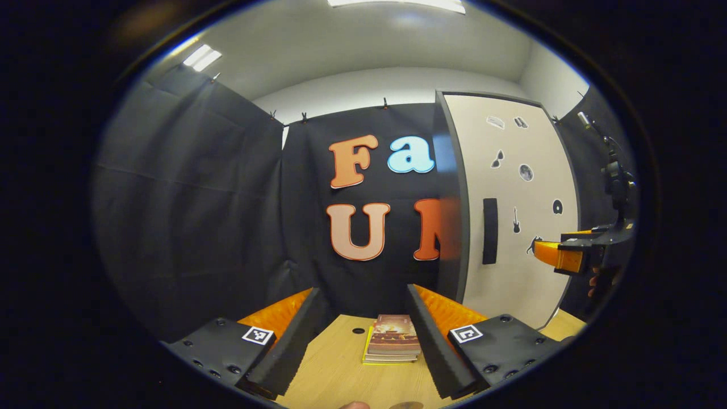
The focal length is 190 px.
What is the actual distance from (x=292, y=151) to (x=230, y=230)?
2.039 ft

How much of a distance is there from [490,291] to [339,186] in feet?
2.610

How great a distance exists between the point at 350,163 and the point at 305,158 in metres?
0.275

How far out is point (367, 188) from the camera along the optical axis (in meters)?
0.862

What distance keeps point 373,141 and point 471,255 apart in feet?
2.590

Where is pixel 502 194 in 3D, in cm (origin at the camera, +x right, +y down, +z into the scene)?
(30.4, -2.8, 30.5)

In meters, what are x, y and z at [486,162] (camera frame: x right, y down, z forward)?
(0.278, -0.111, 0.326)

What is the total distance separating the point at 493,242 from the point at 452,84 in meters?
1.627

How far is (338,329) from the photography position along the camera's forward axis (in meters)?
0.666

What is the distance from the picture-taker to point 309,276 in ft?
2.839

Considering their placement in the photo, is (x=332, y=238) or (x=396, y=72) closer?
(x=332, y=238)

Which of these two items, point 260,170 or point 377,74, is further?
point 377,74

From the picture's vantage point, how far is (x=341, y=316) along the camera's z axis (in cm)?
81.4

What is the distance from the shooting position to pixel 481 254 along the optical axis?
1.016ft

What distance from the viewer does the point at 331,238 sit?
88.2 cm

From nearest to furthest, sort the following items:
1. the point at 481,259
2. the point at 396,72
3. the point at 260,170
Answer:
the point at 481,259 → the point at 260,170 → the point at 396,72

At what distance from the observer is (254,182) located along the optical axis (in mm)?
762

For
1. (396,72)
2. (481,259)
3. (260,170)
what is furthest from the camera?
(396,72)

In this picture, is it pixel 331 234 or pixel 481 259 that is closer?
pixel 481 259

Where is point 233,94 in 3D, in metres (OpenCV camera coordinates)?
(-0.650, -0.644, 0.569)

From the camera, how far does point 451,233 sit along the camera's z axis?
0.477 meters

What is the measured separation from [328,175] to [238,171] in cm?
46.0

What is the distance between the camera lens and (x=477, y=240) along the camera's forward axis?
0.318m
